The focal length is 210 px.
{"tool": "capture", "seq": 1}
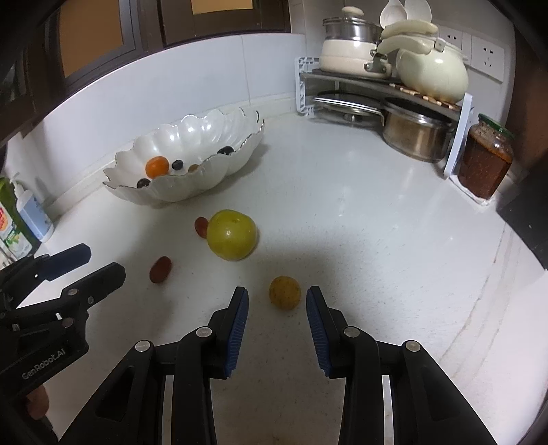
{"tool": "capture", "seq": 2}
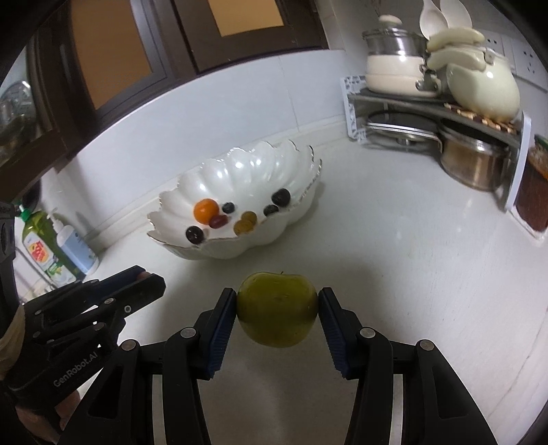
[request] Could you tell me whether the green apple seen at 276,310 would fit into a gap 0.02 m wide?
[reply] No
